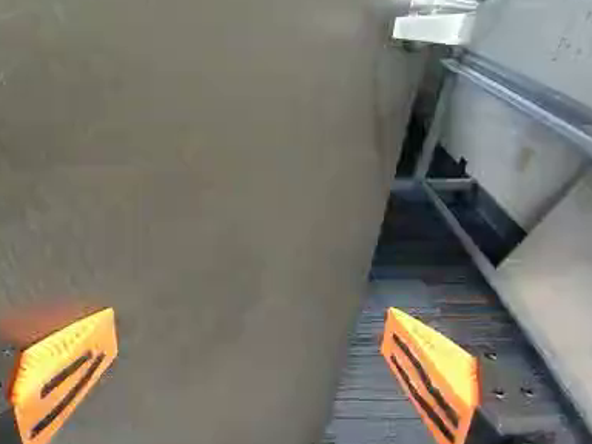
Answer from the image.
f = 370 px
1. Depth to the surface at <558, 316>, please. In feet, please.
4.1 ft
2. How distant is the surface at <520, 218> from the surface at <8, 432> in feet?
6.2 ft
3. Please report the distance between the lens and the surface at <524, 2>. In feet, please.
4.1 ft
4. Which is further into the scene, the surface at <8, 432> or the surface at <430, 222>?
the surface at <430, 222>
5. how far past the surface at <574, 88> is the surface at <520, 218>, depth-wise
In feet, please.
2.0 ft
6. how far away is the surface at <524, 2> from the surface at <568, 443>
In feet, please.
4.2 ft
